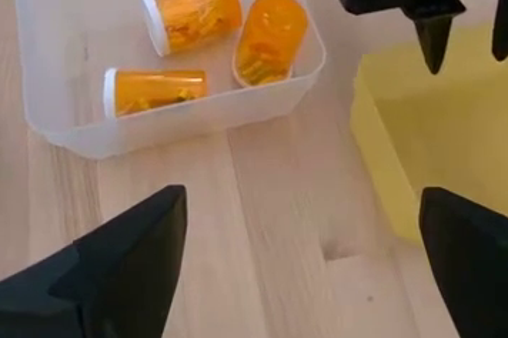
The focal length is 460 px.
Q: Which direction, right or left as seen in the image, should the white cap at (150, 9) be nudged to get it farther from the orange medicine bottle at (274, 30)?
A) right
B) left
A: B
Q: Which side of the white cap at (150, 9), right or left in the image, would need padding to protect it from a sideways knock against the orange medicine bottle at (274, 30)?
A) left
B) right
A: B
